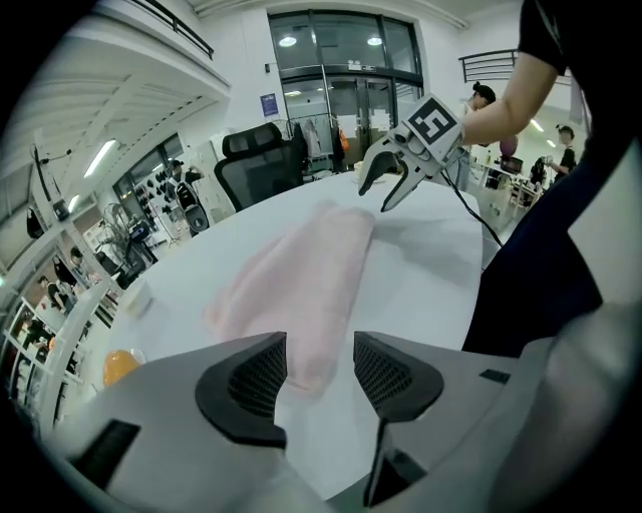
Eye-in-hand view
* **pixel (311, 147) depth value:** 281.6 cm.
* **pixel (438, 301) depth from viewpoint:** 16.8 cm.
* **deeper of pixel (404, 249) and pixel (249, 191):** Pixel (249, 191).
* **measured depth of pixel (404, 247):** 25.4 cm.
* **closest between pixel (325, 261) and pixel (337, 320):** Pixel (337, 320).
